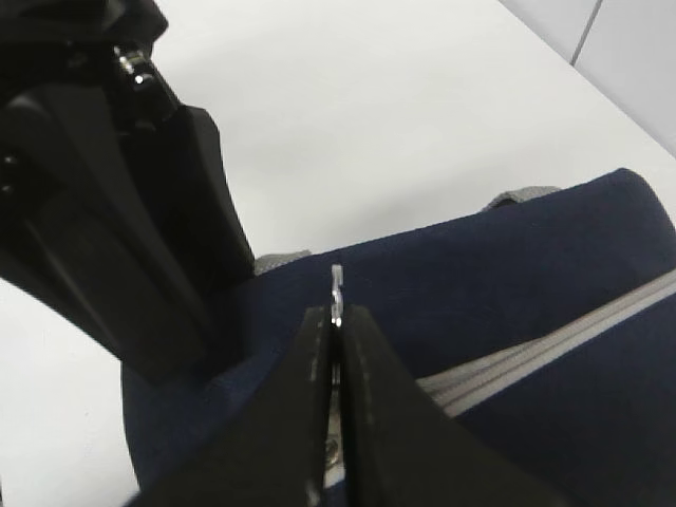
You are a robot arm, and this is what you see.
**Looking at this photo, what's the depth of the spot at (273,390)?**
83mm

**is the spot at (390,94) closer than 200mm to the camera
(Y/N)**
N

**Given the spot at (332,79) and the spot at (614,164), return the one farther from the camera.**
the spot at (332,79)

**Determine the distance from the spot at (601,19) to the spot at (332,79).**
265mm

